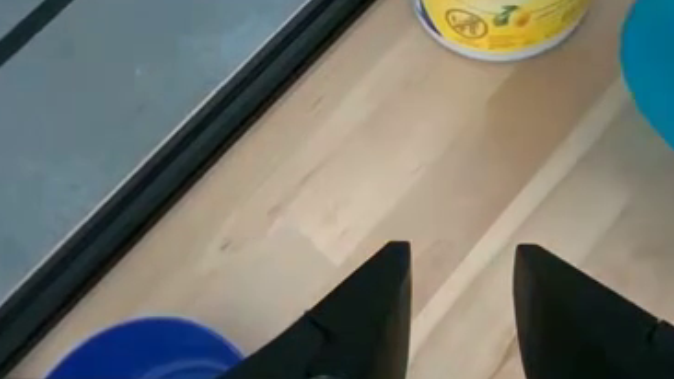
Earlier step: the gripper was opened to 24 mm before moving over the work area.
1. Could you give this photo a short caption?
Robot gripper above a worktop
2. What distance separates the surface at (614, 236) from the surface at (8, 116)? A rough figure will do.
61 in
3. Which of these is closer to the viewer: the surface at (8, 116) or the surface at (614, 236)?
the surface at (614, 236)
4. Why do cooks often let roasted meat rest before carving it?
Resting helps the meat hold on to its juices when it is cut.
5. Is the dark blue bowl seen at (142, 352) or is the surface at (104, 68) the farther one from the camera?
the surface at (104, 68)
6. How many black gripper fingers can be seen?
Two gripper fingers
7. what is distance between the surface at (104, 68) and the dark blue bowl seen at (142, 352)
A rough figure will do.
53 in
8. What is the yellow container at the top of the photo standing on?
The yellow container is standing on a pale wooden surface.
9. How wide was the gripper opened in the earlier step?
The gripper was opened to 24 mm.
